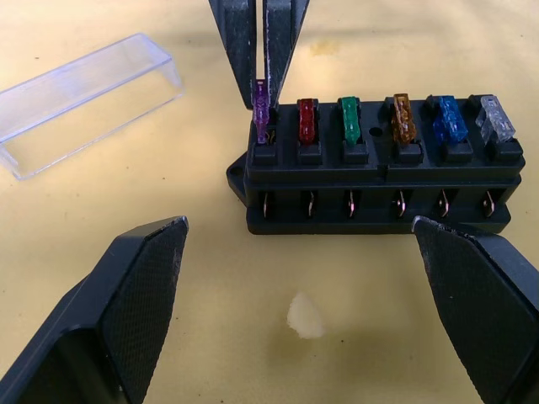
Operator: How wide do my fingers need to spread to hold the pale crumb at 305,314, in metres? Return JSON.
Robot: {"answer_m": 0.011}
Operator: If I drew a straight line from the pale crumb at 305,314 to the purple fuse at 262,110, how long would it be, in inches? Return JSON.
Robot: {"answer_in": 2.7}
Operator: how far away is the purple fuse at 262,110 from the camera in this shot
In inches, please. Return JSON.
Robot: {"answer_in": 4.3}
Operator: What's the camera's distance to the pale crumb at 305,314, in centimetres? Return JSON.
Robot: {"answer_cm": 10.8}
